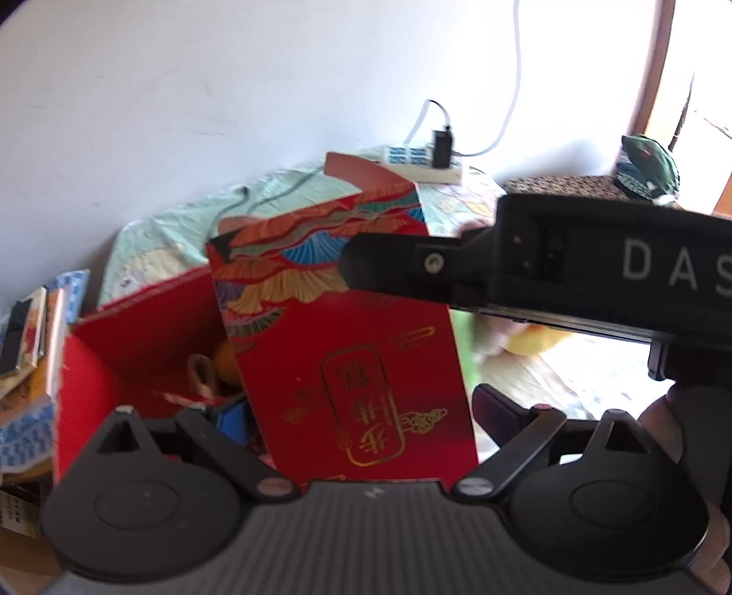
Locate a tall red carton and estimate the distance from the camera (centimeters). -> (362, 366), 12.8 centimeters
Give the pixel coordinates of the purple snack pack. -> I can't see the purple snack pack here.
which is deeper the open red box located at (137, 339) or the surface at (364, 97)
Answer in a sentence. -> Of the open red box located at (137, 339) and the surface at (364, 97), the camera is farther from the surface at (364, 97).
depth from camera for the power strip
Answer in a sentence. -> The picture puts the power strip at a depth of 60.7 centimeters.
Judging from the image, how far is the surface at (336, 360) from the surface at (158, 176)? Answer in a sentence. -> The segment joining the surface at (336, 360) and the surface at (158, 176) has a length of 63.9 centimeters.
